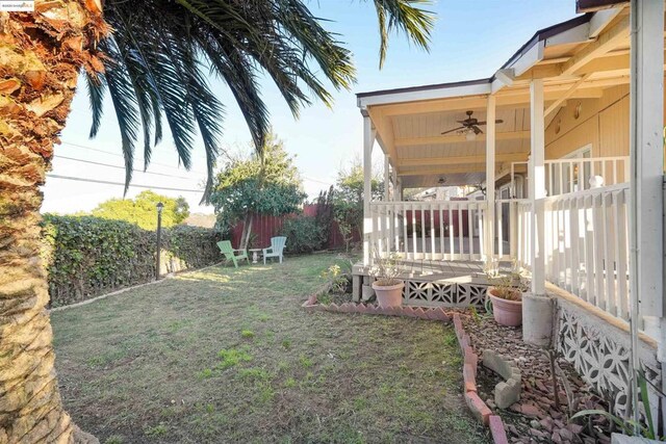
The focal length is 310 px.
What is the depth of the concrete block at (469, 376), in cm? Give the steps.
Edge pixels: (469, 364), (470, 391)
Real span ~ 18.7 cm
Apparent span = sqrt((470 - 469)**2 + (391 - 364)**2) = 27 px
Distance from the camera = focal length * real span / apparent span = 310 * 18.7 / 27 = 214.7 cm
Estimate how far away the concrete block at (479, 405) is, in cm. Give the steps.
Edge pixels: (464, 392), (488, 422)
Real span ~ 23.1 cm
Apparent span = sqrt((488 - 464)**2 + (422 - 392)**2) = 38 px
Distance from the camera = focal length * real span / apparent span = 310 * 23.1 / 38 = 188.4 cm
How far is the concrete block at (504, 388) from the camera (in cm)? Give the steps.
Edge pixels: (488, 349), (505, 408)
Real span ~ 40.5 cm
Apparent span = sqrt((505 - 488)**2 + (408 - 349)**2) = 61 px
Distance from the camera = focal length * real span / apparent span = 310 * 40.5 / 61 = 205.8 cm
